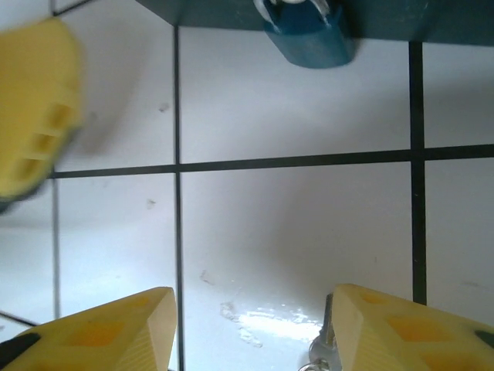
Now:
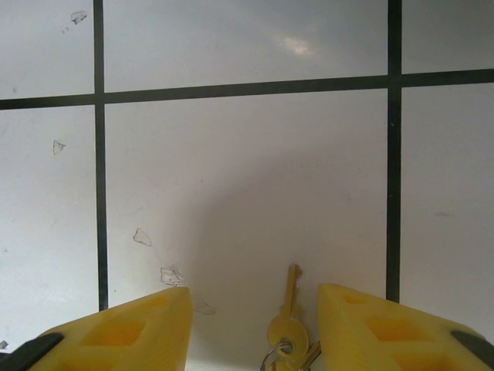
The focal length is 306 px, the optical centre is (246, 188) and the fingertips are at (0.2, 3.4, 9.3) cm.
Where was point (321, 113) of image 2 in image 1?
[351, 183]
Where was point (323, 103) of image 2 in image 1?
[353, 174]
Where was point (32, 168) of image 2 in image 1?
[133, 219]
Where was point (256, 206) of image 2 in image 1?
[296, 260]
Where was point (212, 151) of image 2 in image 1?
[261, 212]
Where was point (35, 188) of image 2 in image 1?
[136, 234]
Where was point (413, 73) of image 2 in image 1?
[433, 148]
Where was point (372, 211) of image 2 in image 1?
[398, 274]
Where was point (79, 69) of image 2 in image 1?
[163, 145]
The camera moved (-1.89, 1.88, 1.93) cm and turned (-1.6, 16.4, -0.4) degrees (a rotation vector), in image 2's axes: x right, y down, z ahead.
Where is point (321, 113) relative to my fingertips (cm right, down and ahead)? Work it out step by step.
Same point in image 1: (351, 183)
Lens distortion: small
Without the rotation = (351, 183) rotated by (1.6, -16.4, 0.4) degrees = (260, 175)
Parallax in y = 175 - 113 = 62 px
Pixels from centre = 175 - 188 = -13 px
Depth = (focal length * move down - pixels from centre * move ahead) / parallax = (306 * 1.88 - (-13) * 1.93) / 62 = (575.28 - (-25.09)) / 62 = 600.37 / 62 = 9.7 cm
Right of the camera = (x - centre x) * depth / focal length = (321 - 246) * 9.7 / 306 = 2.4 cm
Down from the camera = (y - centre y) * depth / focal length = (113 - 188) * 9.7 / 306 = -2.4 cm
From the fingertips = (right, down, depth) - fingertips = (2.4, -2.4, 9.7) - (0.2, 3.4, 9.3) = (2.2, -5.8, 0.4) cm
Is that point where the fingertips would close? no
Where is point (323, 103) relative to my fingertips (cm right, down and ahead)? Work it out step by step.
Same point in image 1: (353, 174)
Lens distortion: small
Without the rotation = (353, 174) rotated by (1.6, -16.4, 0.4) degrees = (262, 167)
Parallax in y = 167 - 103 = 64 px
Pixels from centre = 167 - 188 = -21 px
Depth = (focal length * move down - pixels from centre * move ahead) / parallax = (306 * 1.88 - (-21) * 1.93) / 64 = (575.28 - (-40.53)) / 64 = 615.81 / 64 = 9.6 cm
Right of the camera = (x - centre x) * depth / focal length = (323 - 246) * 9.6 / 306 = 2.4 cm
Down from the camera = (y - centre y) * depth / focal length = (103 - 188) * 9.6 / 306 = -2.7 cm
From the fingertips = (right, down, depth) - fingertips = (2.4, -2.7, 9.6) - (0.2, 3.4, 9.3) = (2.2, -6.1, 0.3) cm
Is that point where the fingertips would close? no
